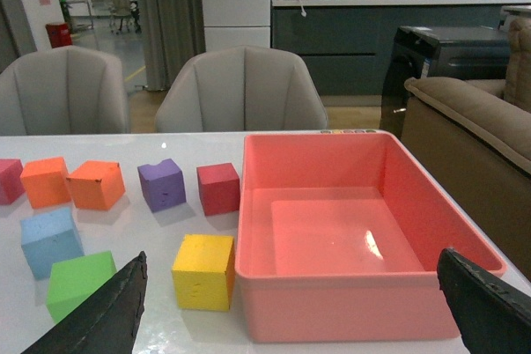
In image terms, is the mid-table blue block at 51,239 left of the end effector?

Yes.

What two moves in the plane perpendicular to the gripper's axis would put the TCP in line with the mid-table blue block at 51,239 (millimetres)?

Left by 257 mm, down by 211 mm.

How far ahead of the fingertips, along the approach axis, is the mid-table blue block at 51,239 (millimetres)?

264 mm.

